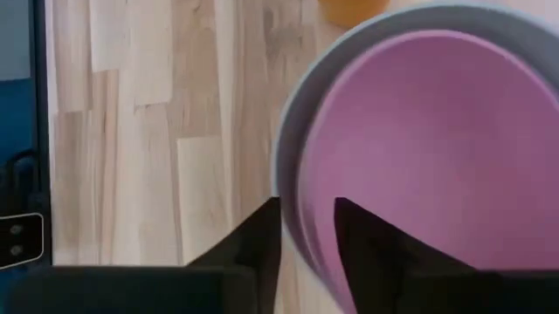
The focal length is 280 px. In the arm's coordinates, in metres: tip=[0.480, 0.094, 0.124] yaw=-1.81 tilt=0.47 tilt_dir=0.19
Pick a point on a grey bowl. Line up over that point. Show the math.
Grey bowl: at (293, 149)
Spot straight below the gripper: (316, 201)
Offset right in the picture ≈ -0.011 m
Offset up in the picture ≈ 0.026 m
Picture right, in the arm's axes = (cos(yaw), sin(yaw)) = (cos(-1.81), sin(-1.81)) = (-0.237, -0.972)
Picture up, in the arm's axes = (-sin(yaw), cos(yaw)) = (0.972, -0.237)
Move = offset right · picture right + offset up · picture up = -0.011 · (-0.237, -0.972) + 0.026 · (0.972, -0.237) = (0.028, 0.005) m
Target = tip + move = (0.480, 0.094) + (0.028, 0.005) = (0.508, 0.099) m
Length of the move = √(0.028² + 0.005²) = 0.028 m
Lined up before the move (within 0.02 m)? 0.028 ≥ 0.02, so no
